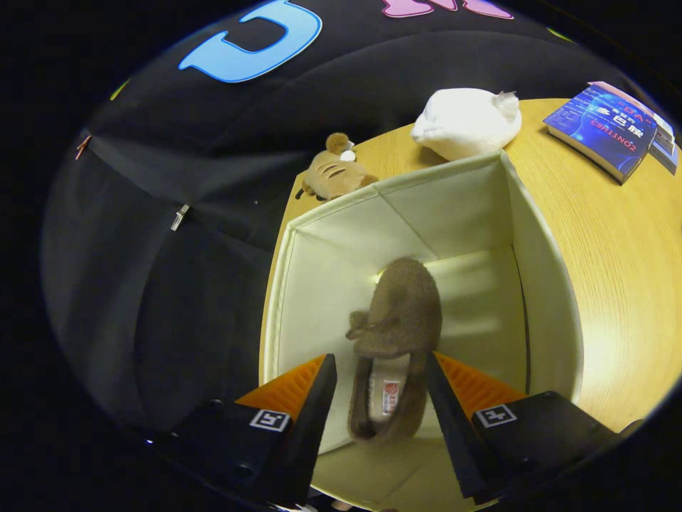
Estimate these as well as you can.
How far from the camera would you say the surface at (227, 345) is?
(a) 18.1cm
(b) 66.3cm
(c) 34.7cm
b
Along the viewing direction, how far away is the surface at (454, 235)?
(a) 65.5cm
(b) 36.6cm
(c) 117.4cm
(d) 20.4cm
d
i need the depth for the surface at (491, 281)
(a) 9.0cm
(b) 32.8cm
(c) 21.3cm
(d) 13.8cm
c
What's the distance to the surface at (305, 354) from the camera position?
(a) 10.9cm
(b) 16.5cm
b
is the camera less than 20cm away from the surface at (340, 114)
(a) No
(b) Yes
a
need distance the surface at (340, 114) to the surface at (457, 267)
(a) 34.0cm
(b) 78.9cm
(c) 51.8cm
c
